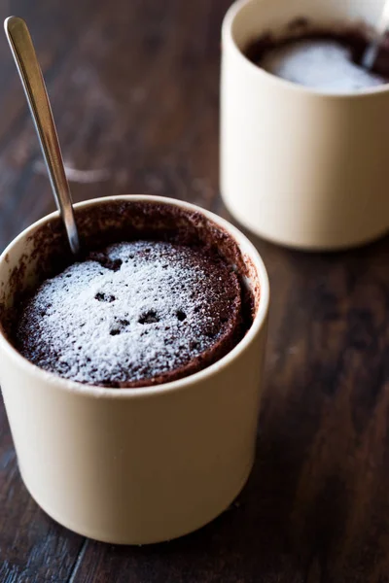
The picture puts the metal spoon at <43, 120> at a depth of 0.41 m.
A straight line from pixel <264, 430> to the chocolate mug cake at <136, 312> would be 0.09 m long.
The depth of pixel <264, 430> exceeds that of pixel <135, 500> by 0.07 m.
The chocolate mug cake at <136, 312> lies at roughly 0.41 m from the camera.
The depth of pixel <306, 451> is 0.47 m.
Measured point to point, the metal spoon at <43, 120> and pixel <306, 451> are 0.16 m apart.
